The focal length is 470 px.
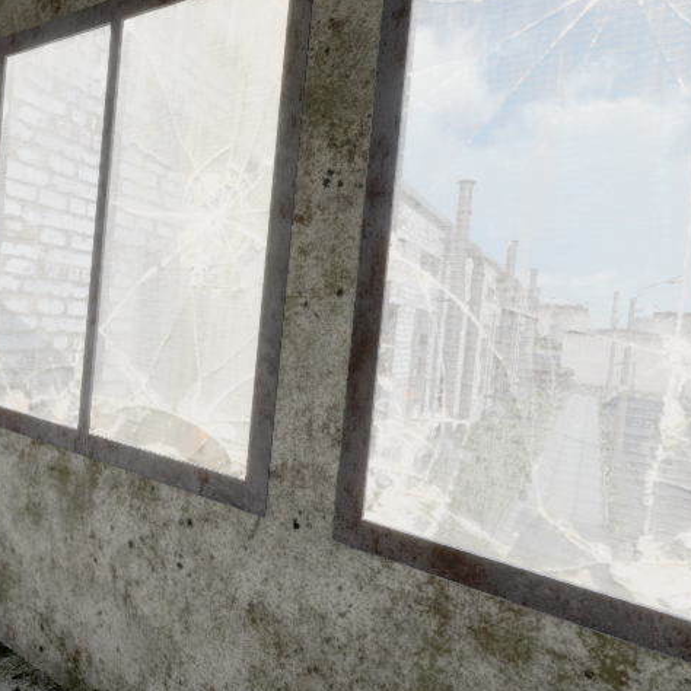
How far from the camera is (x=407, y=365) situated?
19.6 m

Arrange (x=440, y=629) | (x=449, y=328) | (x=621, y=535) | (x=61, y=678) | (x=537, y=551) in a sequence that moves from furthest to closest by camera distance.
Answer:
(x=449, y=328) > (x=621, y=535) > (x=537, y=551) > (x=61, y=678) > (x=440, y=629)

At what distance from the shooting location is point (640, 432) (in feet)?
113

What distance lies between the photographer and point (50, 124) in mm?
6455

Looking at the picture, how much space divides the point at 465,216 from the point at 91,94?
55.8 feet

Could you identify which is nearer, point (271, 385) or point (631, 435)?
point (271, 385)

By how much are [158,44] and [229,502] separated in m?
8.89

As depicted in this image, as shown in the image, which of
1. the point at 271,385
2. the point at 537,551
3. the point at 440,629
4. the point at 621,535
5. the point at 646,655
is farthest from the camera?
the point at 621,535

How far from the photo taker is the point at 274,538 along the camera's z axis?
1.23 metres

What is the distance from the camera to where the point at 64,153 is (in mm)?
6668

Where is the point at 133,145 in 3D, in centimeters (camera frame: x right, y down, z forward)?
(-342, -326, 757)

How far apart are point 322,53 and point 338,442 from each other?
98 centimetres

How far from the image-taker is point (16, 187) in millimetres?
6198

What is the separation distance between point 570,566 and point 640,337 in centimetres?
6268

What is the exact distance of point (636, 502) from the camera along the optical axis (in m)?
18.5

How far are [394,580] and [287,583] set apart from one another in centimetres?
30

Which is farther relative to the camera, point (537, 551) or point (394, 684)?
point (537, 551)

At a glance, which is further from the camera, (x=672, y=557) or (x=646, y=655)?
(x=672, y=557)

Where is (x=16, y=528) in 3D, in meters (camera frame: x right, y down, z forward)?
(-1.23, 0.68, 1.80)

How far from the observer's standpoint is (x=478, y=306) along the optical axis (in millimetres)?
24722

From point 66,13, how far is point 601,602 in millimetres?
2384

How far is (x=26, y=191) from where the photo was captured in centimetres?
631

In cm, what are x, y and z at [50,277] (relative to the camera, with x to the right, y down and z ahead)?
(-417, -97, 670)
